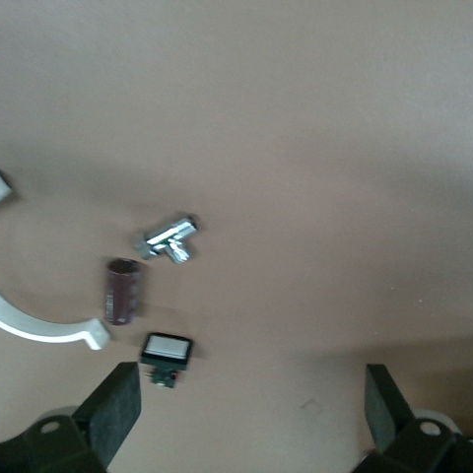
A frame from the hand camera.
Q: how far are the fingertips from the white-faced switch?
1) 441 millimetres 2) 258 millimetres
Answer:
2
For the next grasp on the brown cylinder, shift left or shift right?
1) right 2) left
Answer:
2
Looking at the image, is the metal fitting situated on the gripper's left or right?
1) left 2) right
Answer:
1
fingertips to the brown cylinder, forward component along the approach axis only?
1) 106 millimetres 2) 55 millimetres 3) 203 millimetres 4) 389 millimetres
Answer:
3
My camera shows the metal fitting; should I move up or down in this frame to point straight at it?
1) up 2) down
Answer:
1
